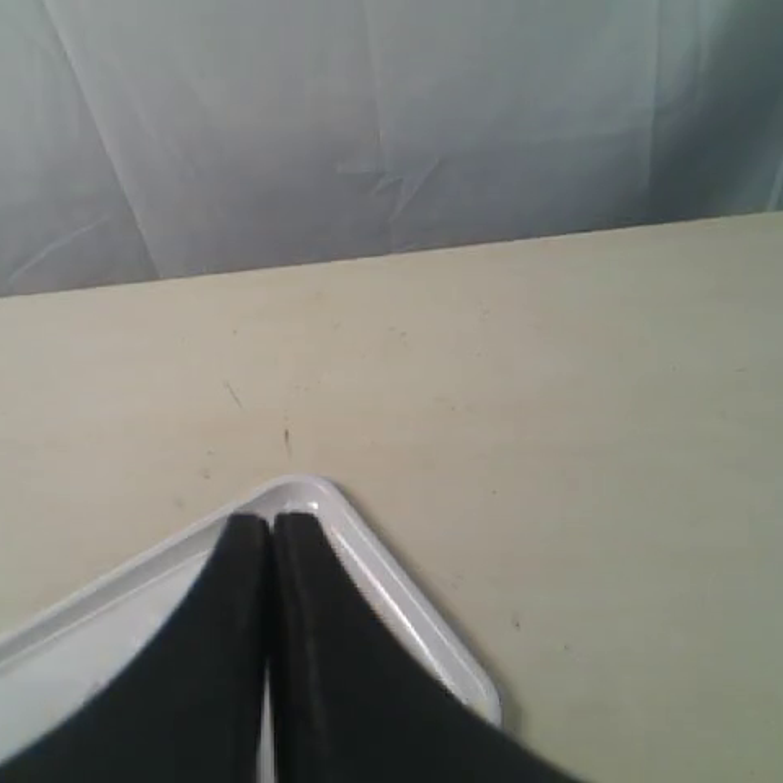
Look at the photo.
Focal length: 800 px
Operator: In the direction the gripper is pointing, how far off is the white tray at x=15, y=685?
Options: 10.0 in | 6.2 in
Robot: 10.0 in
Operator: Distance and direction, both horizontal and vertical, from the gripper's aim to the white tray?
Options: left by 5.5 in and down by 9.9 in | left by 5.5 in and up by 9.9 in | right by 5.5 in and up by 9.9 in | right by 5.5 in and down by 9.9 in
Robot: left by 5.5 in and down by 9.9 in
